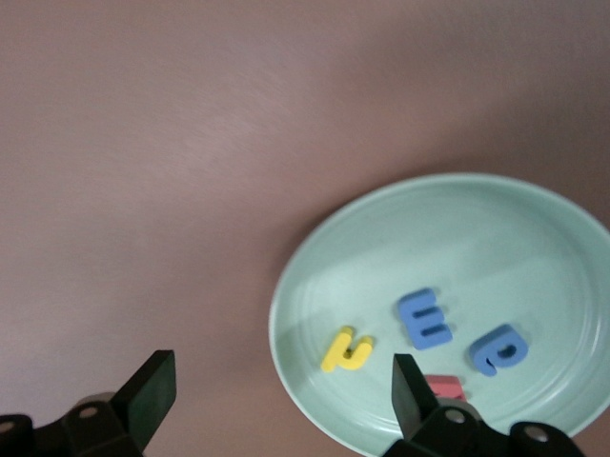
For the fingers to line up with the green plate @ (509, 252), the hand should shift 12 centimeters to the right.
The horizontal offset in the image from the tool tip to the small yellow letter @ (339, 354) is 3 centimeters to the right.
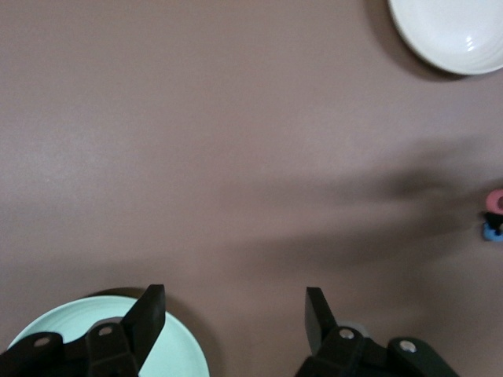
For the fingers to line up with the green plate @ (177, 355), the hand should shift 7 centimeters to the left.
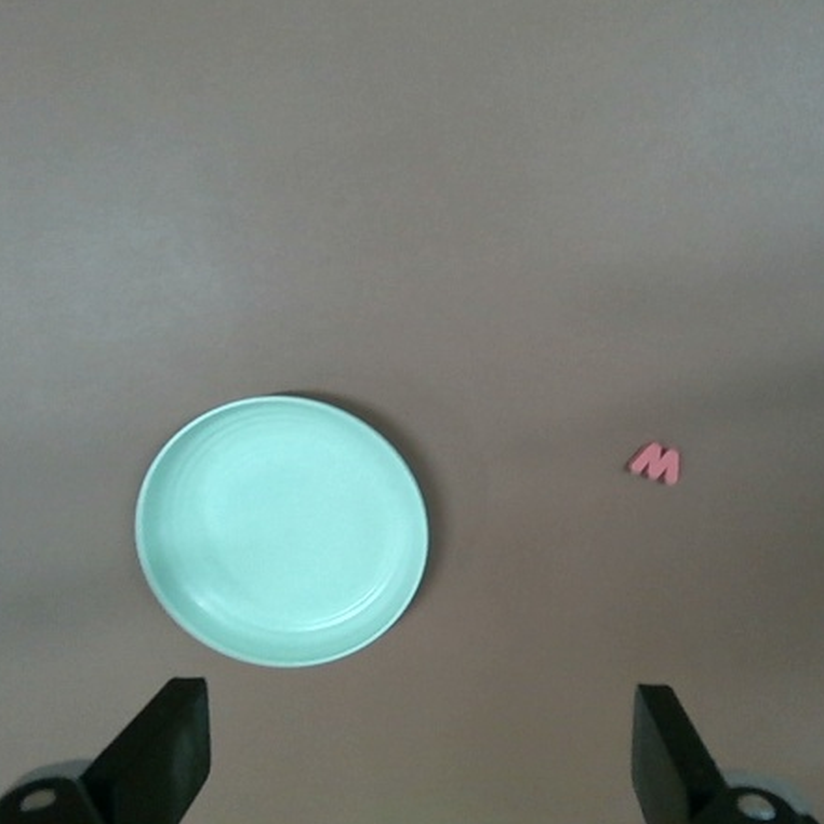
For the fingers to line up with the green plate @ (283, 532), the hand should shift 12 centimeters to the left.
